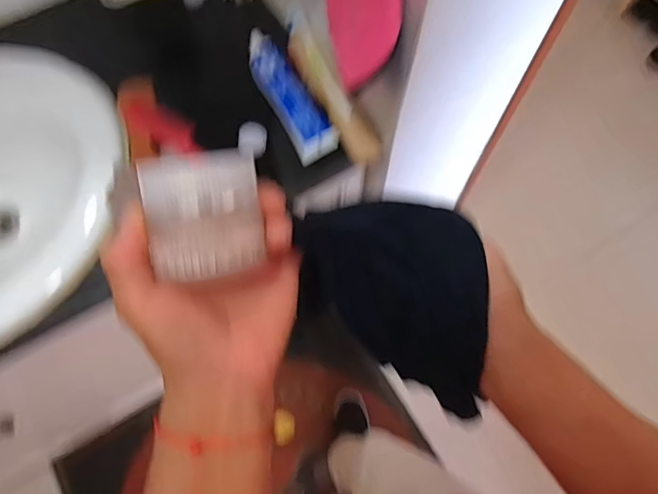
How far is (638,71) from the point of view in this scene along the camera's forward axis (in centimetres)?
167.3

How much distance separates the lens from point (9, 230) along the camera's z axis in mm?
770

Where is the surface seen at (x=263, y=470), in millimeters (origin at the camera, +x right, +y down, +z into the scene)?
(-36, 123, 260)

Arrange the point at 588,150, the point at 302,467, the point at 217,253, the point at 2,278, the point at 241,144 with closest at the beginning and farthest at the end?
the point at 217,253
the point at 241,144
the point at 2,278
the point at 302,467
the point at 588,150

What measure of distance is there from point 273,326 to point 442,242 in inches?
5.56

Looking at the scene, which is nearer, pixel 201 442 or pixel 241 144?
pixel 201 442

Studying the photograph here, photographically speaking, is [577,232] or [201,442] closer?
[201,442]

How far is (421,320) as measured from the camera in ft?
1.023

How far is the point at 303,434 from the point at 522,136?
4.474 feet

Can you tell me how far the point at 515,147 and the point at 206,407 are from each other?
1.857m

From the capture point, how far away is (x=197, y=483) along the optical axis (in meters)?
0.242

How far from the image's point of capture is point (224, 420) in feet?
0.805

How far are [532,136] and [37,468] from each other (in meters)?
1.979

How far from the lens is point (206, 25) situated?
79.3 cm

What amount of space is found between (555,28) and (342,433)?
100.1cm

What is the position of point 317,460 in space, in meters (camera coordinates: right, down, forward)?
(-0.030, 0.560, 1.229)

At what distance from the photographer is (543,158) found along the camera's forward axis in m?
1.824

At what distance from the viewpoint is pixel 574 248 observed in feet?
6.090

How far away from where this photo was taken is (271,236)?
0.246m

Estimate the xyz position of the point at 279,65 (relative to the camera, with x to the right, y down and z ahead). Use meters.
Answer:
(-0.071, -0.261, 0.674)

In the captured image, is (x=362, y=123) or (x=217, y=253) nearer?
(x=217, y=253)

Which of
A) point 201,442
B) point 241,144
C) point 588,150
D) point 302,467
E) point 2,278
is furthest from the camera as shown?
point 588,150

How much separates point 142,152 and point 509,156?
1579 mm
